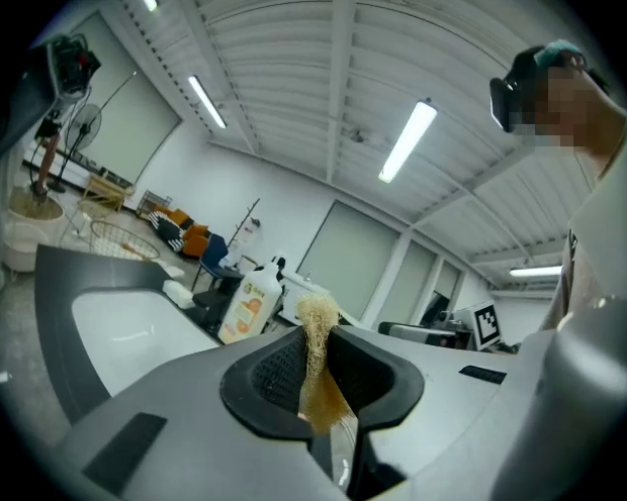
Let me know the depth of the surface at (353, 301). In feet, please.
9.4 ft.
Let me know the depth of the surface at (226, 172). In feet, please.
10.6 ft.
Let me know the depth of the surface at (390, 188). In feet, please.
8.2 ft.
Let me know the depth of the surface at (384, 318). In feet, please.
8.9 ft.
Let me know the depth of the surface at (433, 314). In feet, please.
8.6 ft.
